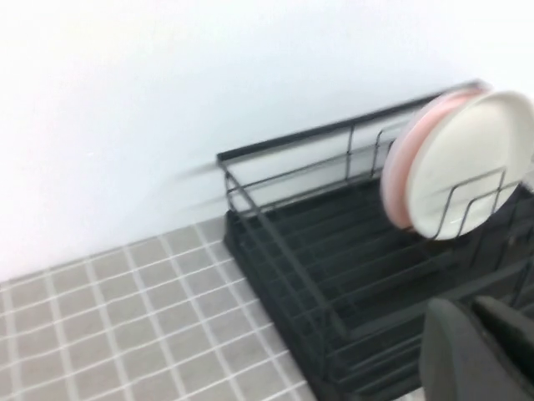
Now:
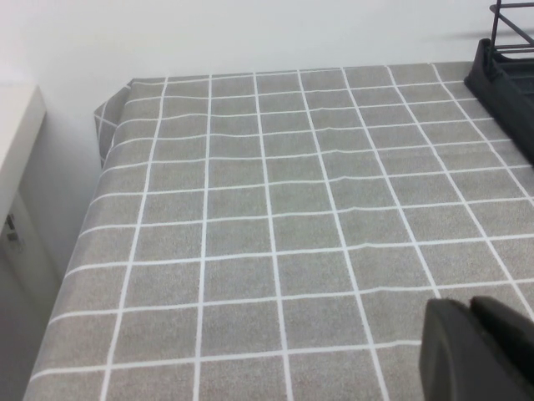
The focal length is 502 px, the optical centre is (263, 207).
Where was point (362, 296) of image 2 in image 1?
out of view
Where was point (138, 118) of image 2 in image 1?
out of view
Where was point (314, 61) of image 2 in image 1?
[92, 251]
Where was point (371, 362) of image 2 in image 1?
out of view
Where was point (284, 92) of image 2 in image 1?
[69, 291]
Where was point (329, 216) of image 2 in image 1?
out of view
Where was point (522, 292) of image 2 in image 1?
out of view
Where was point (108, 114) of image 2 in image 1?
out of view
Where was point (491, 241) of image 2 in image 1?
out of view
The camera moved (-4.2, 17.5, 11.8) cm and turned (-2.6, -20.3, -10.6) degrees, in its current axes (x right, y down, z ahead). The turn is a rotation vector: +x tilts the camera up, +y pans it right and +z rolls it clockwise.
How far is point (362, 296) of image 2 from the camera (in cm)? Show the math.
In image 1: out of view, so can't triangulate
Depth by eye ≈ 30.3 cm
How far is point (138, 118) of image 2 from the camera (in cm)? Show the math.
In image 1: out of view, so can't triangulate
Depth by eye ≈ 52.0 cm
